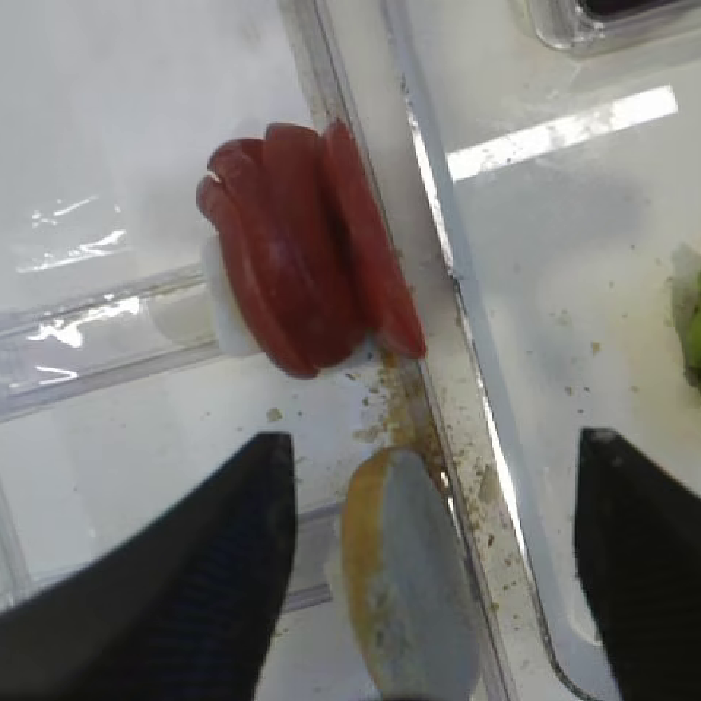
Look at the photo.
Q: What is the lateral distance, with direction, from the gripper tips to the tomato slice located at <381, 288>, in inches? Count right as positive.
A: -0.6
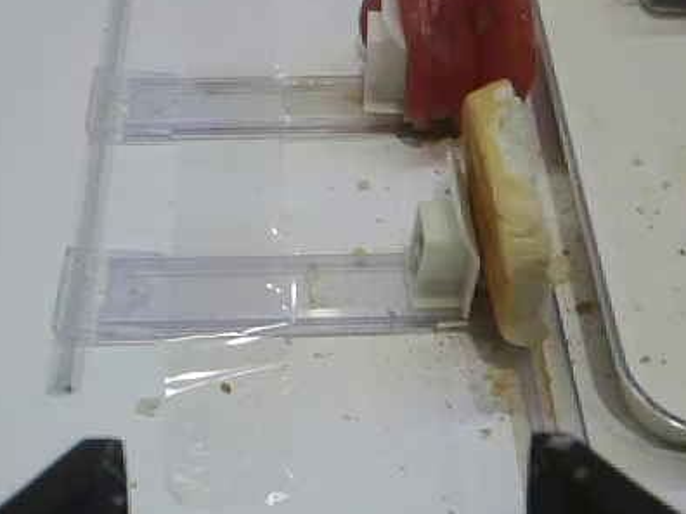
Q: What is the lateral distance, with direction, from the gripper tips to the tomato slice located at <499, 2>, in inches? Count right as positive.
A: 2.8
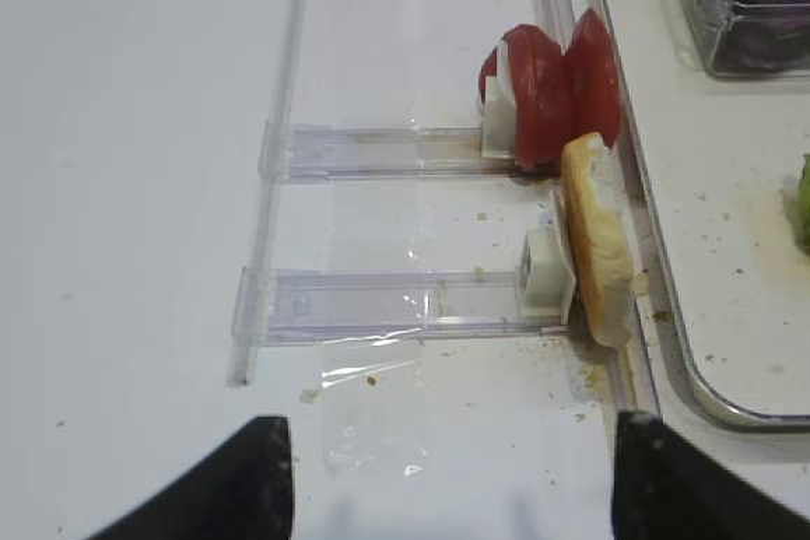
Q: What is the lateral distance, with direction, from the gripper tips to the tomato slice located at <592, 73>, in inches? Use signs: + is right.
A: 2.9
